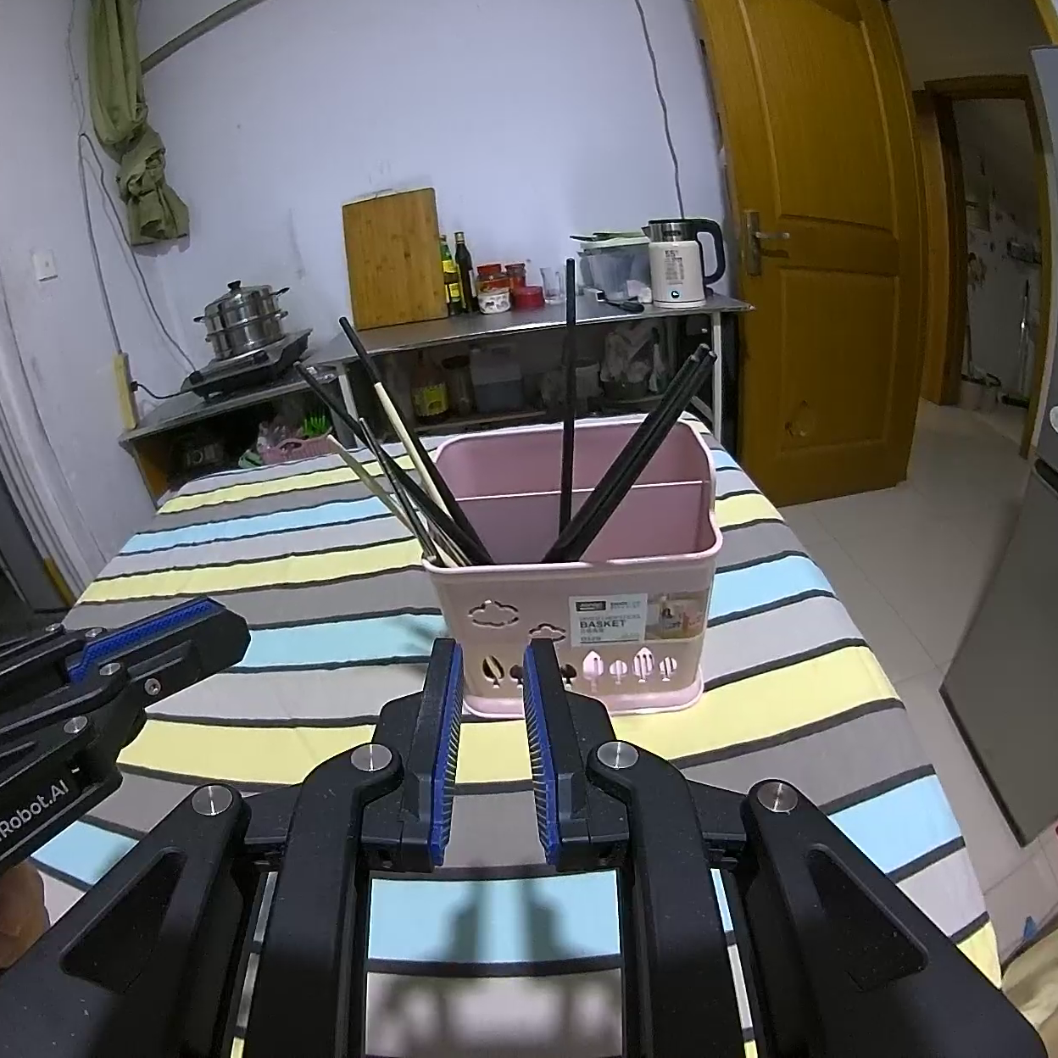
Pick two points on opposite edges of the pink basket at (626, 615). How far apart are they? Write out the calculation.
Actual size ≈ 13.9 cm
Edges: (428, 574), (715, 564)
Size in the image = sqrt((715 - 428)^2 + (574 - 564)^2) = 287 px
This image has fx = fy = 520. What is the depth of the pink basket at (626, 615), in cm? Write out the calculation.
Distance from the camera = focal length * actual size / size in the image = 520 * 13.9 / 287 = 25.2 cm
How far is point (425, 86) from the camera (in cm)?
124.1
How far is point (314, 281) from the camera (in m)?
1.574
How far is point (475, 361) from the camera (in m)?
1.605
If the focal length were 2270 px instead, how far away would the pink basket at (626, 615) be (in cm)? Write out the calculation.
Distance from the camera = focal length * actual size / size in the image = 2270 * 13.9 / 287 = 109.9 cm
